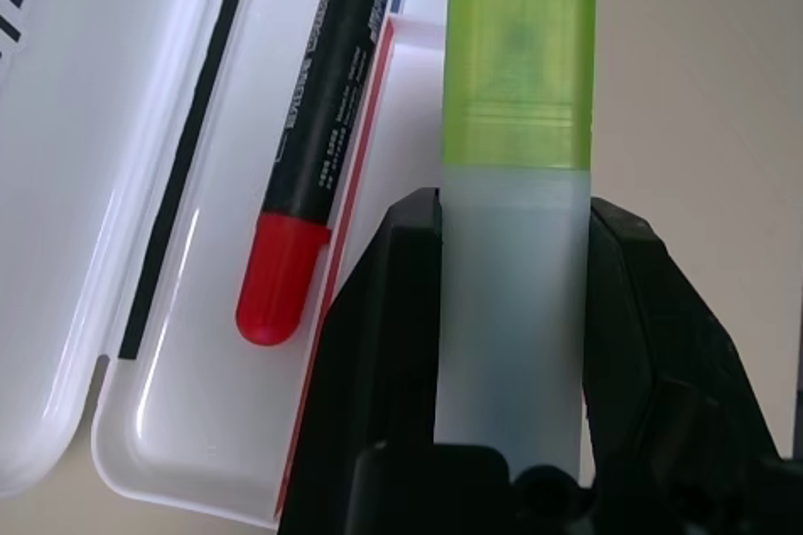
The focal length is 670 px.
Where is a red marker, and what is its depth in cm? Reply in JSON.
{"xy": [312, 181], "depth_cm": 17.0}
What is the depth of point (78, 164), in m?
0.160
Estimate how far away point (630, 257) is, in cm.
9.7
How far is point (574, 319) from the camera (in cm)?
10.7
